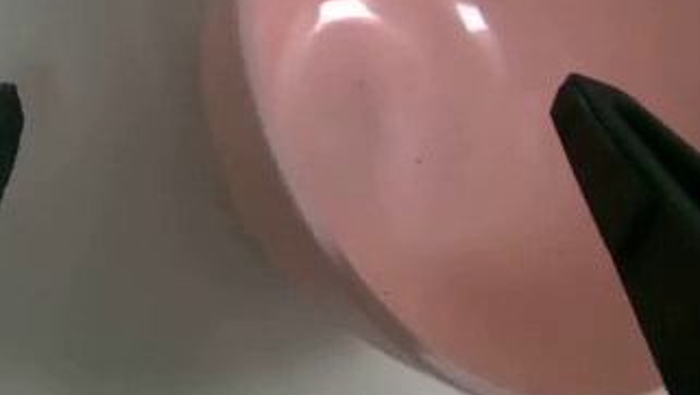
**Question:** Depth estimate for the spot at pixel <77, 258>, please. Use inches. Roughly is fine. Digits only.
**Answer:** 7

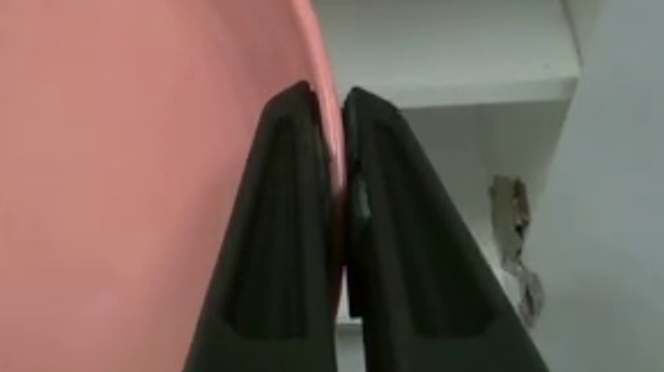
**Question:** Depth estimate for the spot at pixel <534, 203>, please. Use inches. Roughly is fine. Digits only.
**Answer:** 19

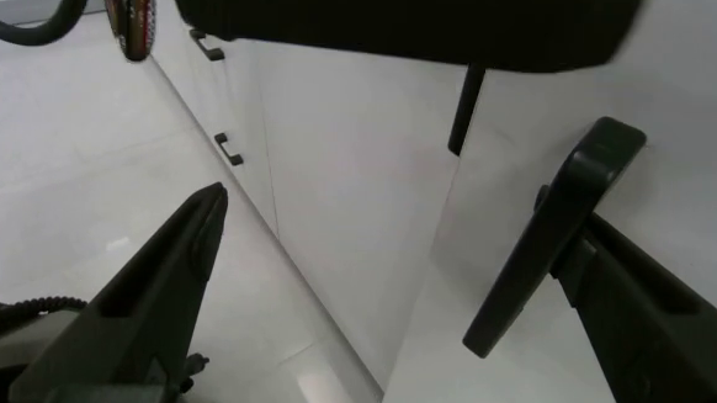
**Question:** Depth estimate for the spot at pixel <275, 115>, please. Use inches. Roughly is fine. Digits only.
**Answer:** 23

